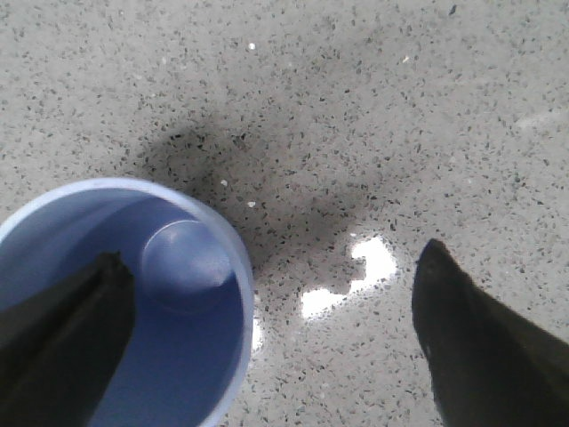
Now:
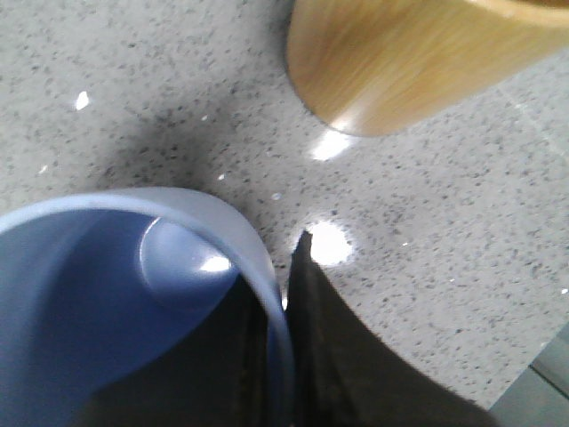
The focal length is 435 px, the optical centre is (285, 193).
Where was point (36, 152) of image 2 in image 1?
[404, 43]
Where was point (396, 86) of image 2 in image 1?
out of view
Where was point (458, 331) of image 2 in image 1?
out of view
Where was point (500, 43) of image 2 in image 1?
out of view
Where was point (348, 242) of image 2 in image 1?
out of view
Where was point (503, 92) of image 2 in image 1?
out of view
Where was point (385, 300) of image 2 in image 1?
out of view
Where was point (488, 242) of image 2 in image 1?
out of view
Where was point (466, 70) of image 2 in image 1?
out of view
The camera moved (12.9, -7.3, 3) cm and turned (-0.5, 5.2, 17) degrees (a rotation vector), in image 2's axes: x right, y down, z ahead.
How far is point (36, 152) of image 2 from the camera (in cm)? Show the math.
Match in image 1: (404, 43)
Lens distortion: small
With the camera's turn undone = (404, 43) rotated by (0.5, -5.2, -17) degrees = (315, 19)
Parallax in x = 315 - 36 = 279 px
Pixels from centre = 315 - 285 = 30 px
Depth = (focal length × move right - pixels from centre × move ahead) / parallax = (435 × 12.9 - 30 × 3) / 279 = (5611.5 - 90) / 279 = 5521.5 / 279 = 19.8 cm
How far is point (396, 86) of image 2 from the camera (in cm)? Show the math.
Match in image 1: out of view, so can't triangulate
Depth by eye ≈ 13.5 cm
